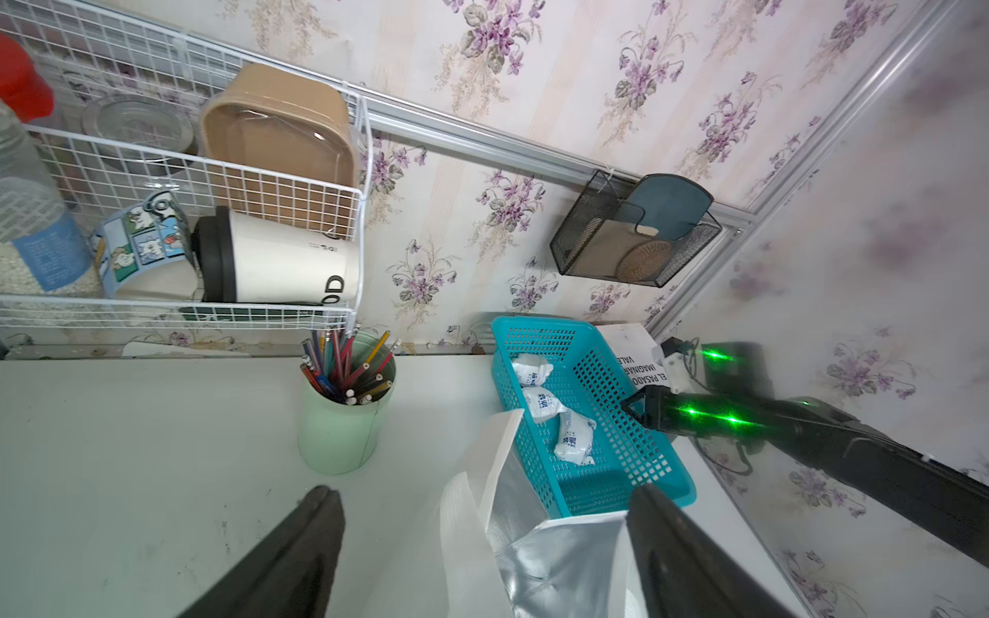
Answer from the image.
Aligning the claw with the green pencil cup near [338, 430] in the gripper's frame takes 16.9 centimetres to the left and 20.7 centimetres down.
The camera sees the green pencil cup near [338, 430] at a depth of 39.1 centimetres.
